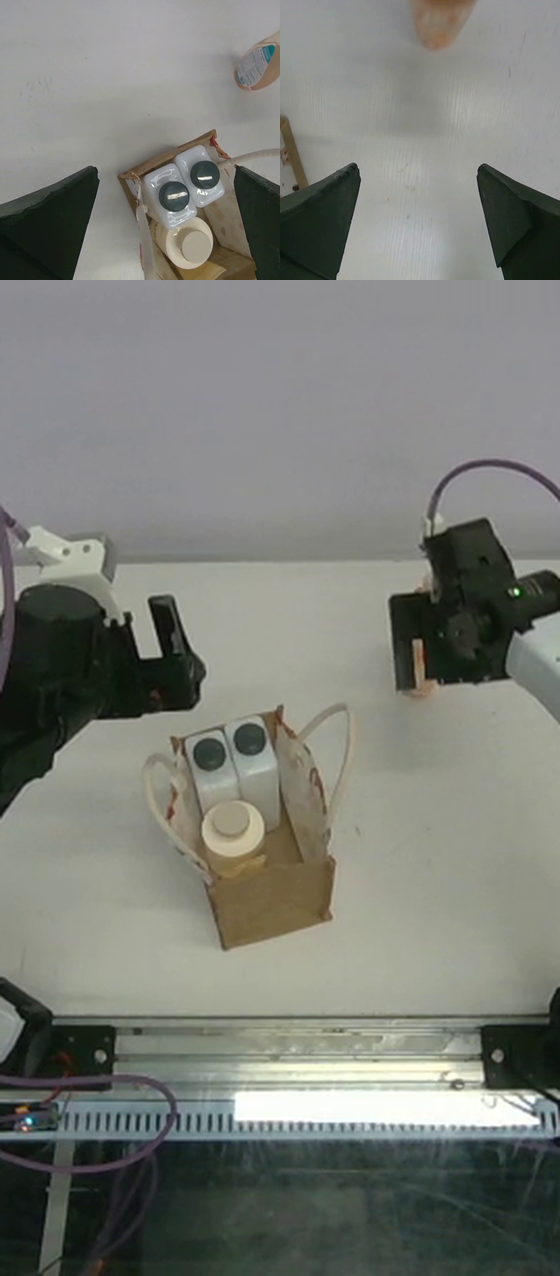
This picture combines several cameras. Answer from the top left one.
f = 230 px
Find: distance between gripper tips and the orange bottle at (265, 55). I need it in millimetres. Something like 385 mm.
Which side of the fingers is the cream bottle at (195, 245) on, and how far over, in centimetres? That's 3.6 cm to the right.
